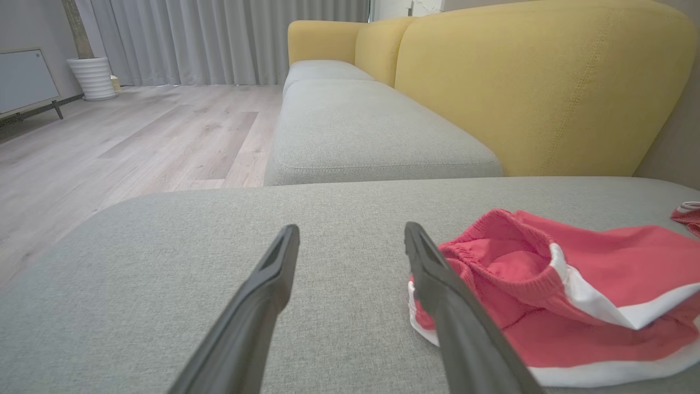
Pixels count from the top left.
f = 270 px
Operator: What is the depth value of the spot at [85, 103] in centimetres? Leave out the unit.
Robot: 237.8
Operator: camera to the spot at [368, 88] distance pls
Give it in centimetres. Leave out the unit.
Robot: 116.2
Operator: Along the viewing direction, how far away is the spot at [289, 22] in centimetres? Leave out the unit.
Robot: 307.3
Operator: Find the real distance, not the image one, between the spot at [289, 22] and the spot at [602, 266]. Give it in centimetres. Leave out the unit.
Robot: 374.7
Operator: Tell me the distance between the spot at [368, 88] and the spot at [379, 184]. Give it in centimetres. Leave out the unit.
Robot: 88.5
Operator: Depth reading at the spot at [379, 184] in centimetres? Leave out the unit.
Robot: 42.3
